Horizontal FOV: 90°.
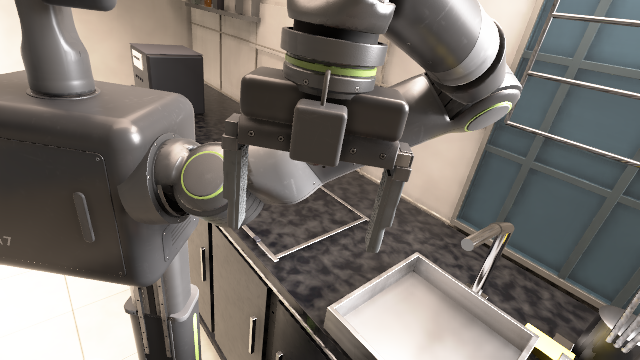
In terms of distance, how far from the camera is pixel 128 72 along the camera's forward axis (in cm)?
302.5

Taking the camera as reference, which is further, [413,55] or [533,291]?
[533,291]

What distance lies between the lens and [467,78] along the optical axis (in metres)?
0.315

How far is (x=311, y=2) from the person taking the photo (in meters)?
0.186

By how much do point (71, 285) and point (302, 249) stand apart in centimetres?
168.3

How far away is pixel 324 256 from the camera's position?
109.6 centimetres

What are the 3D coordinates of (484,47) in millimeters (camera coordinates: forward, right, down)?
(289, 147, -118)

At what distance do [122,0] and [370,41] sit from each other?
134.40 inches

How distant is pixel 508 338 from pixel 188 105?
97.5 centimetres

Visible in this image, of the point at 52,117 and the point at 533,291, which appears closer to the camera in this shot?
the point at 52,117

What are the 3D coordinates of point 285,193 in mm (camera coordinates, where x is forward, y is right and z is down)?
(401, -43, 17)

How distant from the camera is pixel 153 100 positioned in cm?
46.0

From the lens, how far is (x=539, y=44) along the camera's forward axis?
1.012m

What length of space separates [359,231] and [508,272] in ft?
1.784

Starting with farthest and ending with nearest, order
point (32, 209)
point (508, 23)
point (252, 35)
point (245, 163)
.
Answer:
point (252, 35) > point (508, 23) > point (32, 209) > point (245, 163)

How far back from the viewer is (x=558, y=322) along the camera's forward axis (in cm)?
97.7

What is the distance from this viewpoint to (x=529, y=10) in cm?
110.8

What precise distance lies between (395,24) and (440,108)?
19.7cm

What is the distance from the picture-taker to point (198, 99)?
6.912 ft

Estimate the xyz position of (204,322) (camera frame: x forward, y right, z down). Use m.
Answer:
(1.776, -0.634, 0.782)

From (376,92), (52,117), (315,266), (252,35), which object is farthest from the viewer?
(252,35)

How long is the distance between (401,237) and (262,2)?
6.225 feet

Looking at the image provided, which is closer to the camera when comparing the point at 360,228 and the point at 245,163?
the point at 245,163
